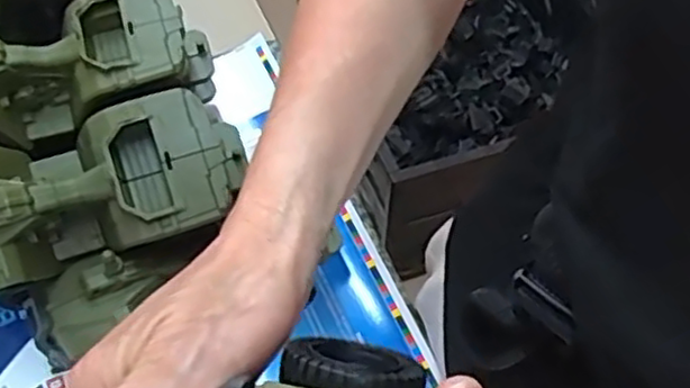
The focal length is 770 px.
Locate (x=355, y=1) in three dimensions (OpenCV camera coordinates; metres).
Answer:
(0.004, -0.077, 0.311)

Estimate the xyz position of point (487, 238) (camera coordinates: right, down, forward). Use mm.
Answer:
(68, 22, 366)

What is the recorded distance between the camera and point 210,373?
0.719 ft

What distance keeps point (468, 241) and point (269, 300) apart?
168mm

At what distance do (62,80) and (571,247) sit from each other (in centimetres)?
34.5

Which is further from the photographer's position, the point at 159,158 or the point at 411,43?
the point at 159,158

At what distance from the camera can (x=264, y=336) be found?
23.3 cm

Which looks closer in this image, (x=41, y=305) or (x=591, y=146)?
(x=591, y=146)

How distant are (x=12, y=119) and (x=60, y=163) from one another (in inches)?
1.91

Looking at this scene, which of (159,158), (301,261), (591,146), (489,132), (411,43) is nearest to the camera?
(591,146)

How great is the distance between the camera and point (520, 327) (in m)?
0.301

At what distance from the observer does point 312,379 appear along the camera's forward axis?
0.220m

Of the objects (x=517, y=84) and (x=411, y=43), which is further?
(x=517, y=84)

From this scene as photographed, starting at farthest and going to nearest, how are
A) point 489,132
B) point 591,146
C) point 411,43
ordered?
point 489,132, point 411,43, point 591,146

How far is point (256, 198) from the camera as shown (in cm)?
26.8

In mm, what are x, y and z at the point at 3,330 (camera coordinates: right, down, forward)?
(-228, 91, 504)

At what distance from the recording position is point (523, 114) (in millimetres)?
1247

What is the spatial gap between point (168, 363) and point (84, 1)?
12.73 inches

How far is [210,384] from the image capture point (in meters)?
0.219

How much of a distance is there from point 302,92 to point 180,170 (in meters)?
0.156

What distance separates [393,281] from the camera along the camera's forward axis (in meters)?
0.523

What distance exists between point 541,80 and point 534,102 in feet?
0.153

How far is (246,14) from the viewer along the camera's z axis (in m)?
1.060
